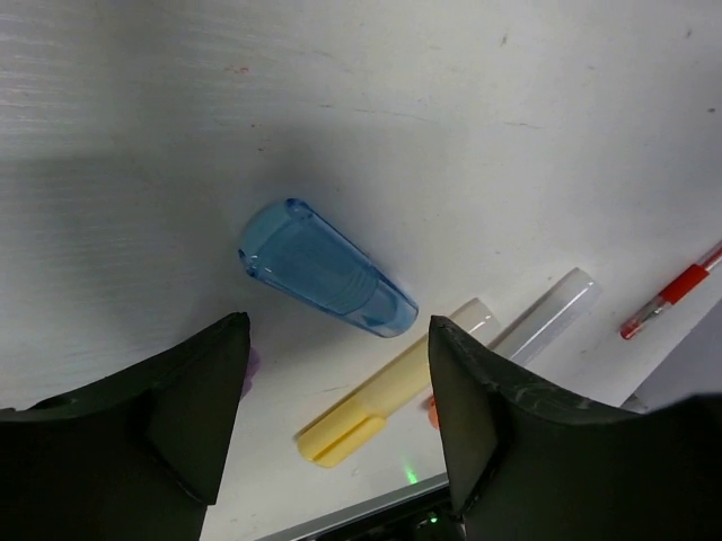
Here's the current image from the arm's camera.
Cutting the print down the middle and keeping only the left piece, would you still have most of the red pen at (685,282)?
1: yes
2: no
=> 2
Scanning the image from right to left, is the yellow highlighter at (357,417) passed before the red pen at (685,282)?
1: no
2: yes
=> 1
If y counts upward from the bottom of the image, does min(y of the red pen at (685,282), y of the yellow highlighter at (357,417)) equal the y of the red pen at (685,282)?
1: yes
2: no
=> 2
